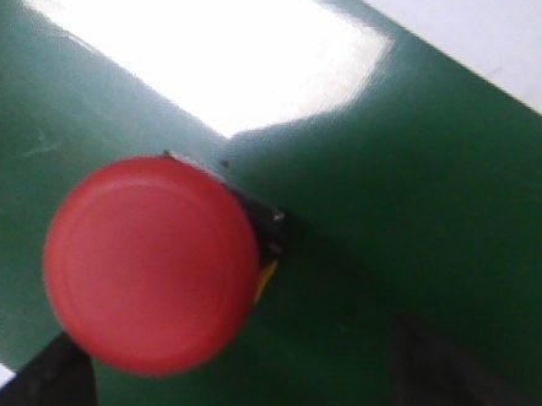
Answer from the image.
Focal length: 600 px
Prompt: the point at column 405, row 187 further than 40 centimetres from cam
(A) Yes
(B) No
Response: B

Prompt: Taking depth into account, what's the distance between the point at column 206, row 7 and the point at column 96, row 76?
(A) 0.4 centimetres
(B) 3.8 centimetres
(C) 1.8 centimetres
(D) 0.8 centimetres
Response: B

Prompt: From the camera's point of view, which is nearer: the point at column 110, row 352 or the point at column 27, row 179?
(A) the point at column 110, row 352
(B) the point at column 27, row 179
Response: A

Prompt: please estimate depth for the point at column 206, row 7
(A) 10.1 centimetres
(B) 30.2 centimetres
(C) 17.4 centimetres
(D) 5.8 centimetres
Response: C

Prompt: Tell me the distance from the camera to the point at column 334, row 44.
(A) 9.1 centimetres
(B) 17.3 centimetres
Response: B

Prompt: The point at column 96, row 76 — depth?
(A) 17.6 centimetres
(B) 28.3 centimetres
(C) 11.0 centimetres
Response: A

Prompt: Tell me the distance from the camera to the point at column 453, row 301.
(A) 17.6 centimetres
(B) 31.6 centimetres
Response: A

